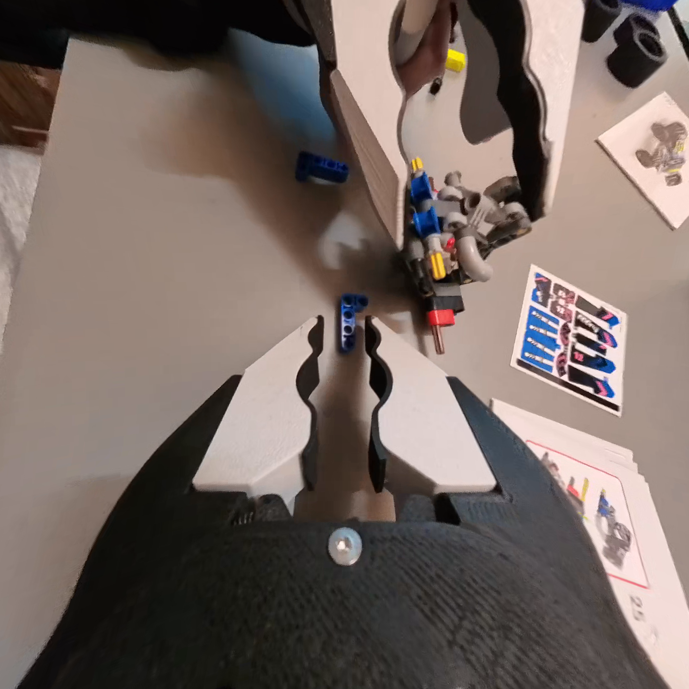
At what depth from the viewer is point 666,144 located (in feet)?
0.902

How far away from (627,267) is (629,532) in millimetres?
189

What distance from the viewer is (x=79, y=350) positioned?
0.127m

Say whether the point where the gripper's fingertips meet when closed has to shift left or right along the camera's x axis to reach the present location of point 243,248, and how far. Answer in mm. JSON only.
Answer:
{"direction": "left", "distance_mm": 55}

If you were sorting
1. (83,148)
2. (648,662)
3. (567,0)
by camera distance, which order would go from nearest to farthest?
(648,662)
(567,0)
(83,148)

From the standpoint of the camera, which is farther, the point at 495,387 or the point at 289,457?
the point at 495,387

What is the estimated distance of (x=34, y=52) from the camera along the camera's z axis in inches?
7.09

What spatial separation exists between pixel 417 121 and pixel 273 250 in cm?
15.3

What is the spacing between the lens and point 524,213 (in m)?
0.114

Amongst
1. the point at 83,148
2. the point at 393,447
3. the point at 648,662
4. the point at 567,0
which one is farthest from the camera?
the point at 83,148

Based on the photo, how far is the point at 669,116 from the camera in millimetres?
285

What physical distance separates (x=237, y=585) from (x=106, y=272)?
151 mm

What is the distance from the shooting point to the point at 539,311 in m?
0.195

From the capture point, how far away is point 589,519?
151mm

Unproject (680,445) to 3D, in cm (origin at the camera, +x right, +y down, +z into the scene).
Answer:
(22.8, 6.8, 19.6)

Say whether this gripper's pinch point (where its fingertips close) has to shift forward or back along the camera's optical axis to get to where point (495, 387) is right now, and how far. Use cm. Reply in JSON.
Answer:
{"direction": "forward", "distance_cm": 2.0}

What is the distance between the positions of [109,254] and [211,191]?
0.061 meters

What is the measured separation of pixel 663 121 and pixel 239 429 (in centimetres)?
46.3

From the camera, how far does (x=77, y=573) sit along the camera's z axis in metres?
0.109

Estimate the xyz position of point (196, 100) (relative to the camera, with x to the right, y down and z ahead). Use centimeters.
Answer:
(-8.8, -14.5, 17.2)

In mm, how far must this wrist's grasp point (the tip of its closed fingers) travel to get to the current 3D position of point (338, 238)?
52

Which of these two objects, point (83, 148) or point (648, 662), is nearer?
point (648, 662)

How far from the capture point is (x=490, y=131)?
0.444 feet

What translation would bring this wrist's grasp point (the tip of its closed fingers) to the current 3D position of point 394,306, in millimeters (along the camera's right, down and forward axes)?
(29, -8, 17)

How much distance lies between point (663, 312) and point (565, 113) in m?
0.214

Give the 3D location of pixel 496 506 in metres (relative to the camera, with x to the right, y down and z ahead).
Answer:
(0.031, 0.033, 0.059)

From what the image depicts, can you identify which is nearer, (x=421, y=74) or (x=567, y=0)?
(x=567, y=0)
